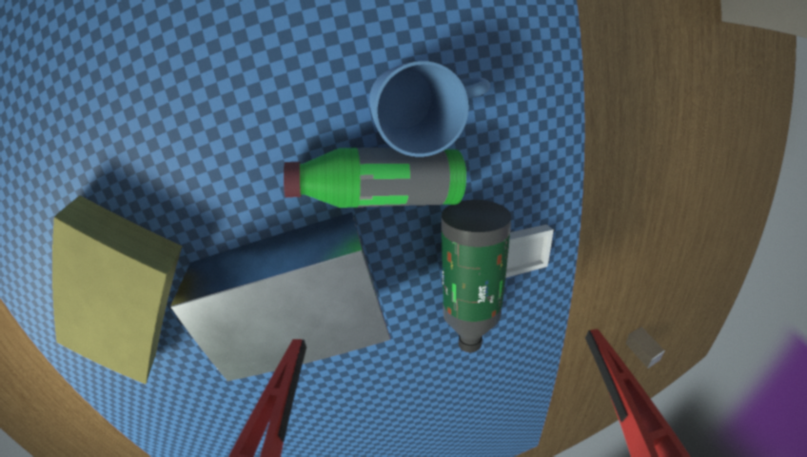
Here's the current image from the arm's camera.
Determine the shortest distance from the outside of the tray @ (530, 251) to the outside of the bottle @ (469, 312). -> 0.4 inches
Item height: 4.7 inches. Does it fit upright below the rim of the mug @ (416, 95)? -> No
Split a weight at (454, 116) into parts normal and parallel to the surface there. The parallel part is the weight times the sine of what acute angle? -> 86 deg
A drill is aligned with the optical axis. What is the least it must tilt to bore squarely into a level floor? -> 31 deg
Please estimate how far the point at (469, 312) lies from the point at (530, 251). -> 4.7 inches
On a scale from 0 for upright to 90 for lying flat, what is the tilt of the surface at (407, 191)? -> 79 deg
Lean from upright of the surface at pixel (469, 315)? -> 61 deg
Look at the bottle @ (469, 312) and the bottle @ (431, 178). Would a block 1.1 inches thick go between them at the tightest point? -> No
